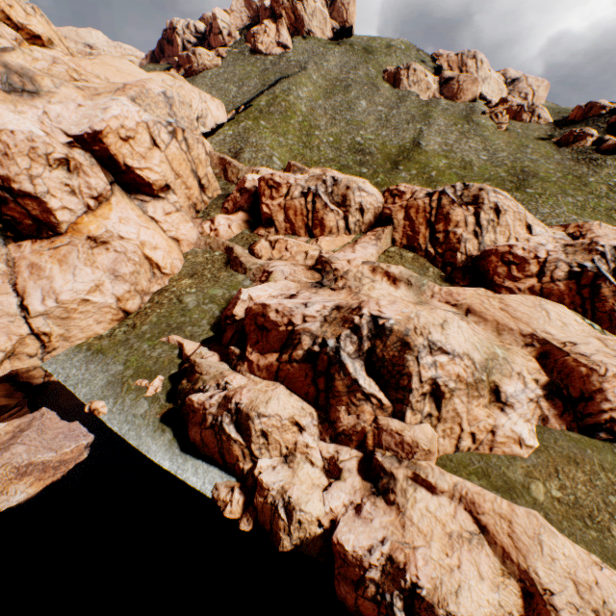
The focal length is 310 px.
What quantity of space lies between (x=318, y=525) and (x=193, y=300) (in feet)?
75.7

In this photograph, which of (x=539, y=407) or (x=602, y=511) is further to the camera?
(x=539, y=407)

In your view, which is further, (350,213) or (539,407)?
(350,213)

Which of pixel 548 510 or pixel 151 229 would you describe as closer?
pixel 548 510

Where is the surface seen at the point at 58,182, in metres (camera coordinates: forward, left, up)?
(30.69, 24.89, 12.51)

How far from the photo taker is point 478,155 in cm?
6059

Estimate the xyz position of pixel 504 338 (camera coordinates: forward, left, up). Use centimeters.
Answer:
(2500, -1598, -246)

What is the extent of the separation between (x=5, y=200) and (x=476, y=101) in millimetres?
98268

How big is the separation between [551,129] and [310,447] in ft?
289

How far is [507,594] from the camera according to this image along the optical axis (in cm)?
1341

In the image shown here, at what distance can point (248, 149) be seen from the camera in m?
57.2

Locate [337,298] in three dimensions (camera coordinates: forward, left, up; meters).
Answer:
(27.25, -2.60, 0.81)

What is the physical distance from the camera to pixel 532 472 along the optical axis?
18625 millimetres

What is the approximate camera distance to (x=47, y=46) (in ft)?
148

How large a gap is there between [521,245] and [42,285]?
148 feet

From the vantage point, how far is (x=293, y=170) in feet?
170

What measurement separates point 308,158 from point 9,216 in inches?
1838

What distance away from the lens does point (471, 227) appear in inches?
1404

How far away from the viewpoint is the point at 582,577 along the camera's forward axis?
44.0ft

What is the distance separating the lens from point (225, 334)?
89.1ft

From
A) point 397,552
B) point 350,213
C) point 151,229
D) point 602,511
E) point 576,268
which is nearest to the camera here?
point 397,552

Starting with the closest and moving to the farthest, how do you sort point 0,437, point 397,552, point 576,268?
point 397,552
point 0,437
point 576,268

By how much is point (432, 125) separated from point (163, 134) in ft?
189
